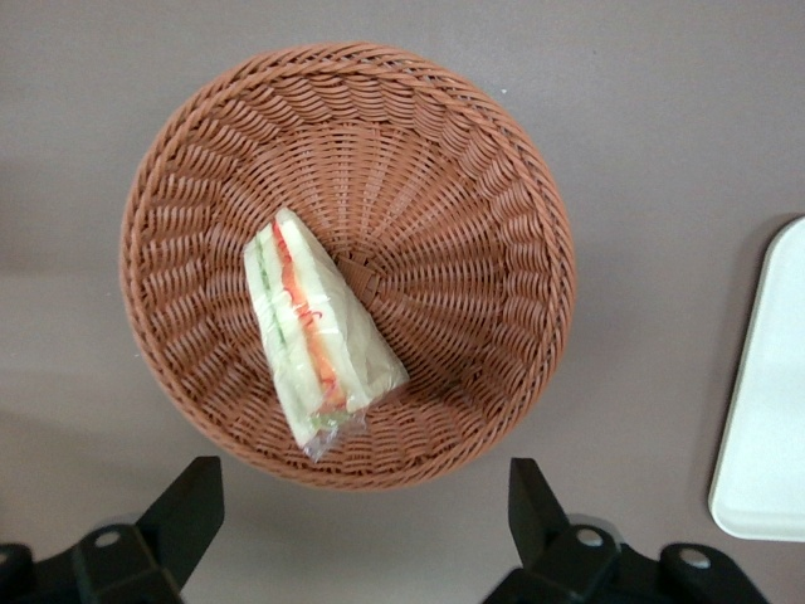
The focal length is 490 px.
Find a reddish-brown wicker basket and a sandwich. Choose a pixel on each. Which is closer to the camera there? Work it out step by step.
Reddish-brown wicker basket: pixel (479, 252), depth ≈ 34.0 cm
Sandwich: pixel (320, 335), depth ≈ 27.5 cm
Depths: 27.5 < 34.0
Closer: sandwich
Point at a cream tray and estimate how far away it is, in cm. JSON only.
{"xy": [766, 404], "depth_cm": 37.7}
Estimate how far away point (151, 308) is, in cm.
32.9
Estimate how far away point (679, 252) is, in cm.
34.8
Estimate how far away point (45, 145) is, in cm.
34.9
